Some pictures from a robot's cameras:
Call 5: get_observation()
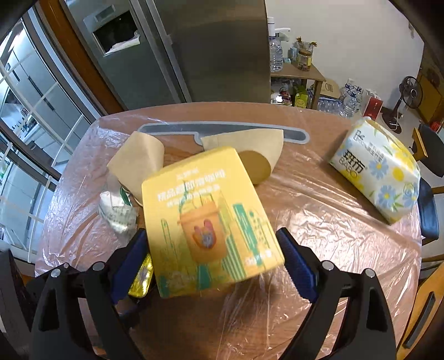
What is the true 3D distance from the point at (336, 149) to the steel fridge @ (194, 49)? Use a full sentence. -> Measured in 3D, the distance from the point at (336, 149) to the steel fridge @ (194, 49) is 28.9 inches.
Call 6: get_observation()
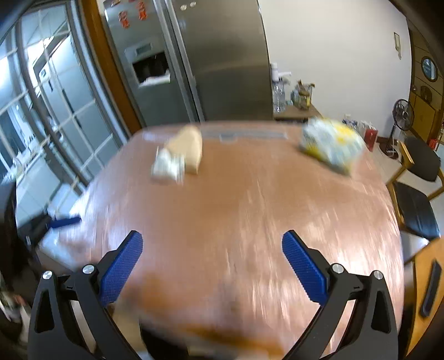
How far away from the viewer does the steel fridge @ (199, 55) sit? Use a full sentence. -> The camera is separated from the steel fridge @ (199, 55) by 27.7 inches.
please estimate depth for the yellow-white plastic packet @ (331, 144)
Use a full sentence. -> The yellow-white plastic packet @ (331, 144) is at a depth of 9.9 inches.
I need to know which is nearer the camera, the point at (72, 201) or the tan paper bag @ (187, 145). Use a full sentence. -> Between the point at (72, 201) and the tan paper bag @ (187, 145), the one that comes first in depth is the tan paper bag @ (187, 145).
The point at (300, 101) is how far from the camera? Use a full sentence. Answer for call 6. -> The image puts the point at (300, 101) at a depth of 48.2 inches.
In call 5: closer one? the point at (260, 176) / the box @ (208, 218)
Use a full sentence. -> Between the point at (260, 176) and the box @ (208, 218), the one that comes first in depth is the box @ (208, 218).
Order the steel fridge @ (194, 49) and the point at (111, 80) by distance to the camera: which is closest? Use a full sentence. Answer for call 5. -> Comparing the steel fridge @ (194, 49) with the point at (111, 80), the nearer to the camera is the steel fridge @ (194, 49).
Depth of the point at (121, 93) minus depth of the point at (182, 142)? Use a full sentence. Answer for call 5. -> Seen from the camera, the point at (121, 93) lies further off than the point at (182, 142) by about 23.3 inches.
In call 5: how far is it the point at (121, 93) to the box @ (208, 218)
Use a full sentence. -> The actual distance between the point at (121, 93) and the box @ (208, 218) is close to 42.9 inches.
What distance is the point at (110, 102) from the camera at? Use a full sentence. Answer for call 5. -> The camera sees the point at (110, 102) at a depth of 34.9 inches.
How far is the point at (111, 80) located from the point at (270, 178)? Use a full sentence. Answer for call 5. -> The actual distance between the point at (111, 80) and the point at (270, 178) is close to 41.4 inches.
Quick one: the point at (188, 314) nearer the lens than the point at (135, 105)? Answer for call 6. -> yes
